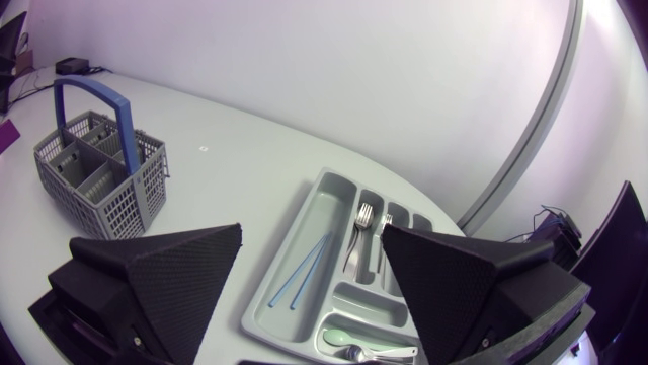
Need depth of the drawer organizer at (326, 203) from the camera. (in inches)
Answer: It's roughly 19.1 inches from the lens.
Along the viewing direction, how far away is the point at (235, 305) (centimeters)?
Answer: Estimated at 25.3 centimeters.
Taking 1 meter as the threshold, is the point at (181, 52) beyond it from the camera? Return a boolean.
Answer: false
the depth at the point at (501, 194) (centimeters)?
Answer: Close to 50.3 centimeters.
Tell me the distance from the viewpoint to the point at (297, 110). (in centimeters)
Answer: 71.0 centimeters.
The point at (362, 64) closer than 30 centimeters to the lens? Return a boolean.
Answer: false
